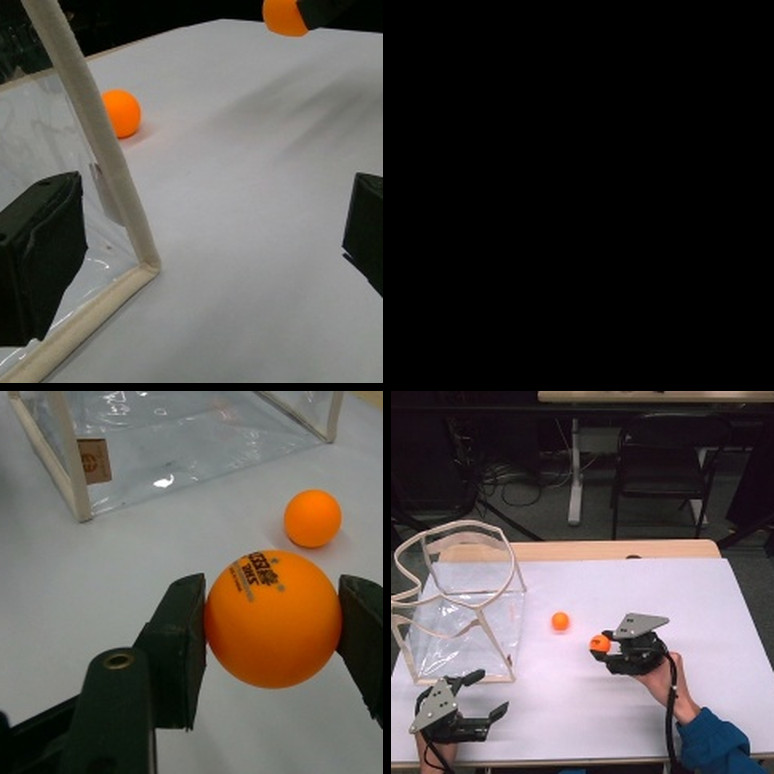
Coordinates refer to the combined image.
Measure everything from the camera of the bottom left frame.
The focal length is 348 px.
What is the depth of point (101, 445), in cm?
22.3
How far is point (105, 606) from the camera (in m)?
0.21
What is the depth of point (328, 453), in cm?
33.0
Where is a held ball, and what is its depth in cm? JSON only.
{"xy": [273, 618], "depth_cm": 6.9}
